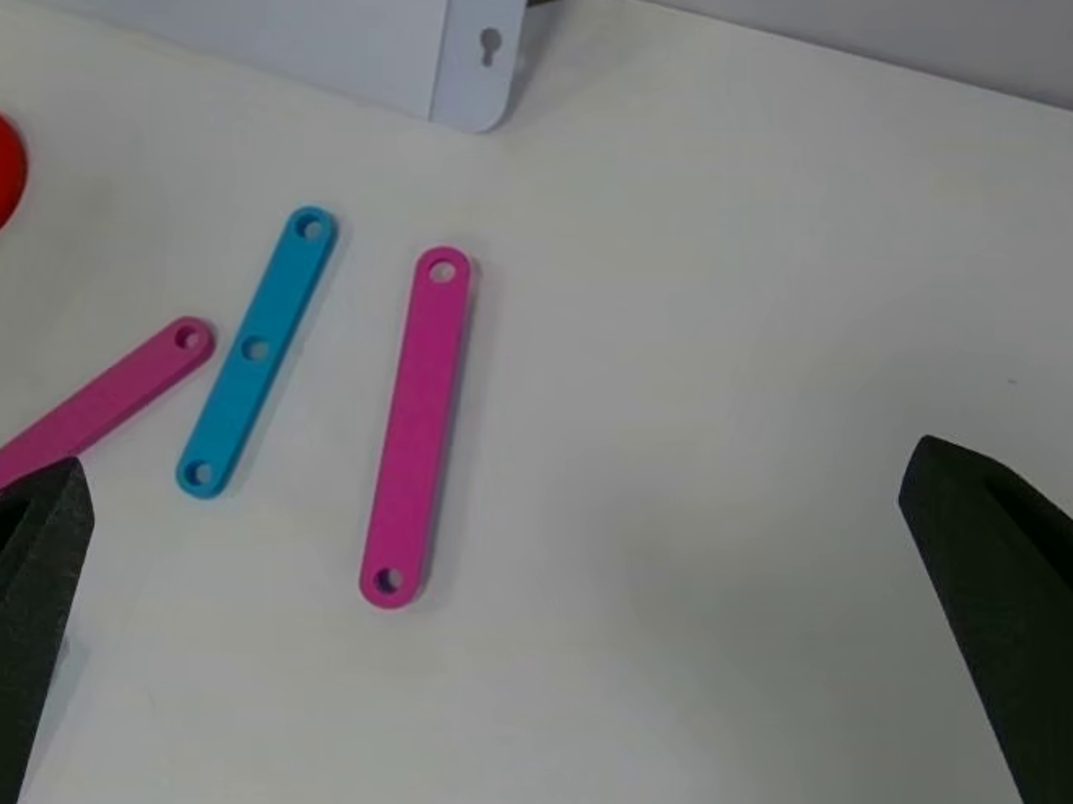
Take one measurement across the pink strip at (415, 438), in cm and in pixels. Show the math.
True size ≈ 13.4 cm
Opposite edges: (388, 607), (448, 246)
Size in the image = √((448 − 388)² + (607 − 246)²) = 366 px
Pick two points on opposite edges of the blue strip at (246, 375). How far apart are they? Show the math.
True size ≈ 12.0 cm
Opposite edges: (193, 496), (320, 210)
Size in the image = √((320 − 193)² + (496 − 210)²) = 313 px
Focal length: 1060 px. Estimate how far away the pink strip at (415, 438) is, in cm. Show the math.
Distance from the camera = focal length × true size ÷ size in the image = 1060 × 13.4 ÷ 366 = 38.8 cm
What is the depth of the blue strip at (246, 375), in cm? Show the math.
Distance from the camera = focal length × true size ÷ size in the image = 1060 × 12.0 ÷ 313 = 40.6 cm
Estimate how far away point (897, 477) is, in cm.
35.4
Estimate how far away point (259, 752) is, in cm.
36.4
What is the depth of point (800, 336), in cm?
37.0
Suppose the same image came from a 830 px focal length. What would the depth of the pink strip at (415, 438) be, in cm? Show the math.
Distance from the camera = focal length × true size ÷ size in the image = 830 × 13.4 ÷ 366 = 30.4 cm
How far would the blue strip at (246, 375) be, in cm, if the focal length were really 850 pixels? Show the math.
Distance from the camera = focal length × true size ÷ size in the image = 850 × 12.0 ÷ 313 = 32.6 cm
